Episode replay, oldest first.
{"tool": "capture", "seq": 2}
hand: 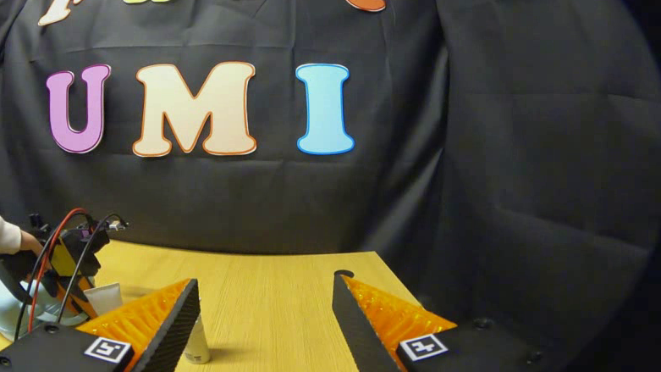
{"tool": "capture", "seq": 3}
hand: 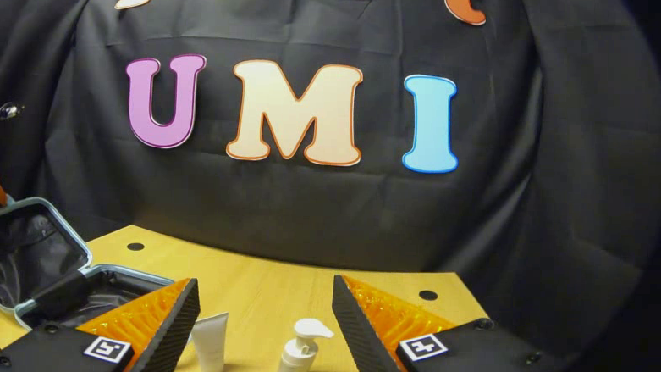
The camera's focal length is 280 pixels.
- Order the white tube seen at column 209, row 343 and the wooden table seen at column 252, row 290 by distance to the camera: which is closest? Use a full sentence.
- Of the white tube seen at column 209, row 343 and the wooden table seen at column 252, row 290, the lower depth value goes to the white tube.
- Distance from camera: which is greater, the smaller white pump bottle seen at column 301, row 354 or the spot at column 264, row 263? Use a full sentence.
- For the smaller white pump bottle seen at column 301, row 354 versus the spot at column 264, row 263, the deeper object is the spot at column 264, row 263.
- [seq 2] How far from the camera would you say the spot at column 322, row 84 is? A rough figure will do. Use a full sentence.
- The estimated depth of the spot at column 322, row 84 from the camera is 78 cm.
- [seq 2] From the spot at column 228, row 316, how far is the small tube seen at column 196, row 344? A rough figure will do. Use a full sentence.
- A string stretched from the spot at column 228, row 316 to the small tube seen at column 196, row 344 would measure 18 cm.
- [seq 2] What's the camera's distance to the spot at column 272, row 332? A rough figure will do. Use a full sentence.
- The range from the camera to the spot at column 272, row 332 is 46 cm.
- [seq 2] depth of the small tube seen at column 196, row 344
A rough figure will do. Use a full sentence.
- The small tube seen at column 196, row 344 appears at a camera distance of 30 cm.
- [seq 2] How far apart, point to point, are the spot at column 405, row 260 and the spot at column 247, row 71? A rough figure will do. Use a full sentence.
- Measured in 3D, the distance from the spot at column 405, row 260 to the spot at column 247, row 71 is 91 cm.
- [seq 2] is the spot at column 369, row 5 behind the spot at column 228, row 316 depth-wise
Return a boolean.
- True
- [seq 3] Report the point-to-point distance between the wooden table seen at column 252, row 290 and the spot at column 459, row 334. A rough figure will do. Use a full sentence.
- Measured in 3D, the distance from the wooden table seen at column 252, row 290 to the spot at column 459, row 334 is 63 cm.
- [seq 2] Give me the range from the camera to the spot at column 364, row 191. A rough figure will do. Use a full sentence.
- Looking through the camera, the spot at column 364, row 191 is about 84 cm away.
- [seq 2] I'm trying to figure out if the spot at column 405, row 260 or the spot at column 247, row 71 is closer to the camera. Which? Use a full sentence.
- Between the spot at column 405, row 260 and the spot at column 247, row 71, the one closer to the camera is the spot at column 247, row 71.
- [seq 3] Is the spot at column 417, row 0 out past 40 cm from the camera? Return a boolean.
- True
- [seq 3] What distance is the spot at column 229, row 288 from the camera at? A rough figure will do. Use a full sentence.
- The camera sees the spot at column 229, row 288 at a depth of 59 cm.
